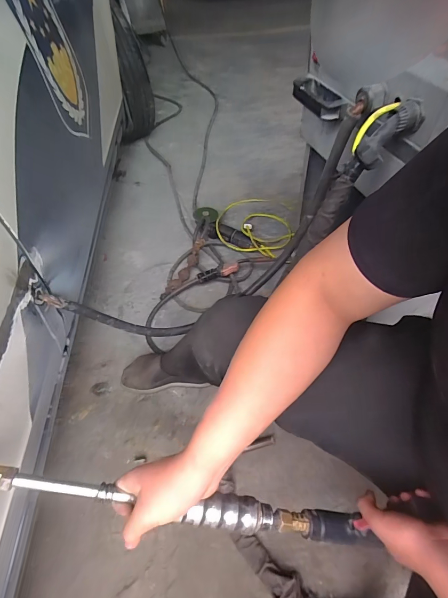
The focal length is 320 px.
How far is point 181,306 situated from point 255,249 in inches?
14.30

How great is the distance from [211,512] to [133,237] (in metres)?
1.14

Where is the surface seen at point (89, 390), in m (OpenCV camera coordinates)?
(-0.394, 0.266, 0.939)

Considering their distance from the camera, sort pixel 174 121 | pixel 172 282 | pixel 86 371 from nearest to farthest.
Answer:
pixel 86 371, pixel 172 282, pixel 174 121

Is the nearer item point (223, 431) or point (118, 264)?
point (223, 431)

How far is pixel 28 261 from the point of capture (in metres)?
0.56

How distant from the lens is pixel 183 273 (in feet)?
3.80

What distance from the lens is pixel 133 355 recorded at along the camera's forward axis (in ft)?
3.32

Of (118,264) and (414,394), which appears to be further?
(118,264)

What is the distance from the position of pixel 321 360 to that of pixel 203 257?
93.2 centimetres

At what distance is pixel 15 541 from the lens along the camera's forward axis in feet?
1.69

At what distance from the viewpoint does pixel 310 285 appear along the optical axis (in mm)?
353

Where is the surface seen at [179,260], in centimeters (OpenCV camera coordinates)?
(-16.9, -14.6, 121.5)

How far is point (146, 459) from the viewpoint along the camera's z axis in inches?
31.85

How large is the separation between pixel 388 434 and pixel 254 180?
135.8cm

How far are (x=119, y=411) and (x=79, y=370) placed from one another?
19.0 cm

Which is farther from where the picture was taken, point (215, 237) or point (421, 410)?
point (215, 237)

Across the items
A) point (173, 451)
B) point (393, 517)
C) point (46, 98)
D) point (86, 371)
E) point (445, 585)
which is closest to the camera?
point (445, 585)

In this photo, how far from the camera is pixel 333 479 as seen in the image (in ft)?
2.48

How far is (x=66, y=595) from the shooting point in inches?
26.11

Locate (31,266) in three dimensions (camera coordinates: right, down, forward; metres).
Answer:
(-0.340, -0.058, 0.567)

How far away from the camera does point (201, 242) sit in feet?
3.74

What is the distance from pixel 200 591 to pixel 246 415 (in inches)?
21.90
